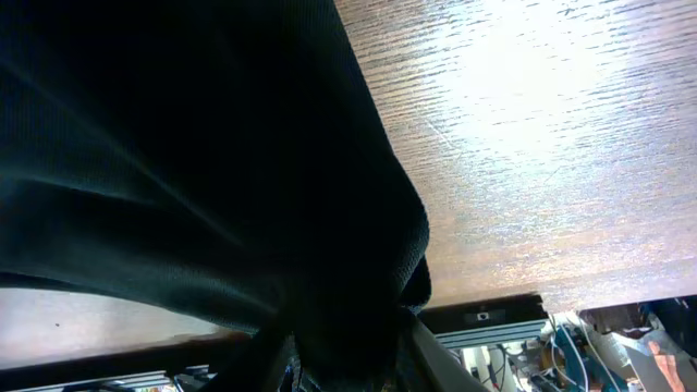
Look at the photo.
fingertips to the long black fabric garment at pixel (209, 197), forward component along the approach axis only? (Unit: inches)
Along the tool axis, the long black fabric garment at pixel (209, 197) sits beyond the tool tip by 2.1 inches.
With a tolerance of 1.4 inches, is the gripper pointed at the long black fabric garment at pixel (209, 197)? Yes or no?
No.
